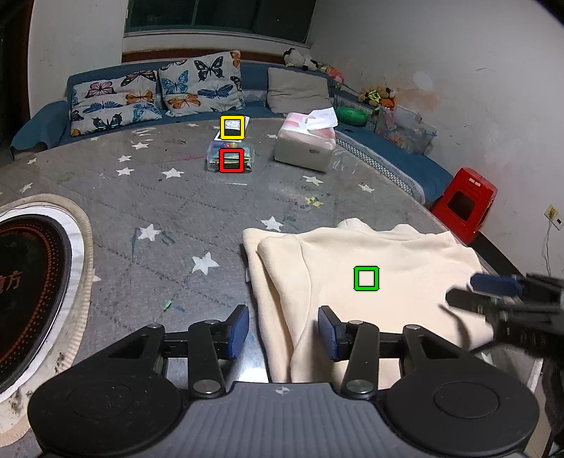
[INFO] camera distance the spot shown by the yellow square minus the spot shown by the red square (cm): 10.5
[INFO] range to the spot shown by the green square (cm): 21.6
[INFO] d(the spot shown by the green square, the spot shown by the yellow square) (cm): 37.4
